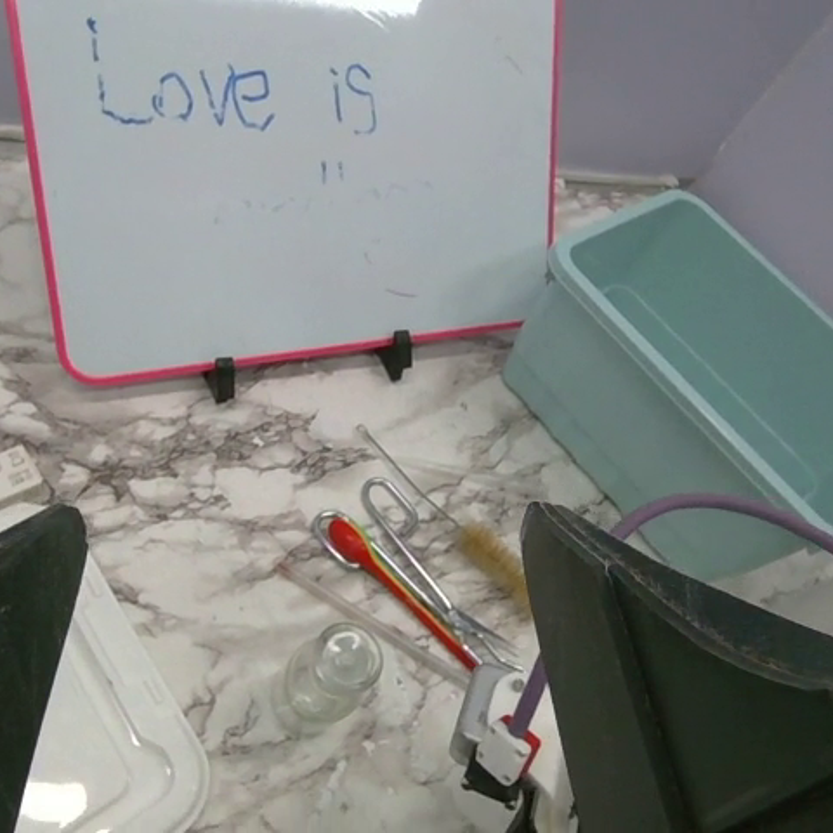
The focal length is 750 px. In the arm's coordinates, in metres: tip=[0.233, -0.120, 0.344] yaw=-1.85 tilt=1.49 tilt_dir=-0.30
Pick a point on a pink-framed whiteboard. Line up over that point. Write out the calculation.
Pink-framed whiteboard: pixel (292, 181)
Where the gripper would land: (153, 796)
Offset right in the picture ≈ 0.035 m
Offset up in the picture ≈ 0.388 m
Picture right, in the arm's axes = (cos(yaw), sin(yaw)) = (cos(-1.85), sin(-1.85)) = (-0.276, -0.961)
Picture up, in the arm's axes = (-sin(yaw), cos(yaw)) = (0.961, -0.276)
Move = offset right × picture right + offset up × picture up = 0.035 × (-0.276, -0.961) + 0.388 × (0.961, -0.276) = (0.363, -0.141) m
Goal = tip + move = (0.233, -0.120) + (0.363, -0.141) = (0.596, -0.261) m
Distance to move = √(0.363² + (-0.141)²) = 0.389 m
Already lined up (within 0.02 m)? 0.389 ≥ 0.02, so no
